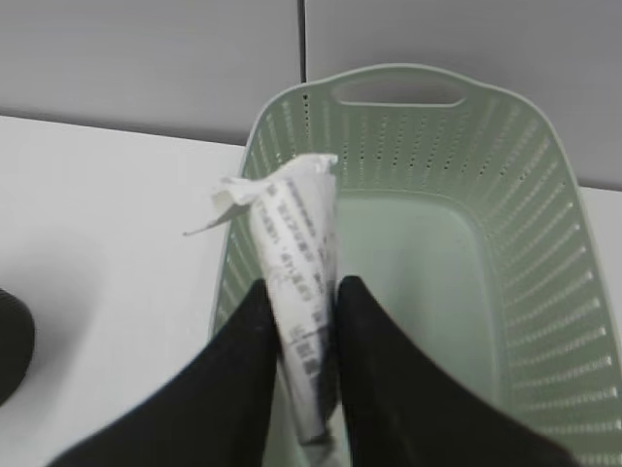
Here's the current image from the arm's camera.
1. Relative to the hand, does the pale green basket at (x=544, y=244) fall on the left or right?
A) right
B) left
A
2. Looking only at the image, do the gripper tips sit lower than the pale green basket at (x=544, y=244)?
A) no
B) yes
B
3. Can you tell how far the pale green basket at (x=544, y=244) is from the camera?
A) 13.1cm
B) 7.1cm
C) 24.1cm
C
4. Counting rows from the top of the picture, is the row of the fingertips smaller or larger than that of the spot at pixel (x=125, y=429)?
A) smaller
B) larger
A
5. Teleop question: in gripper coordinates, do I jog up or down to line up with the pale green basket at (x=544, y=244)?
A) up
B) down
B
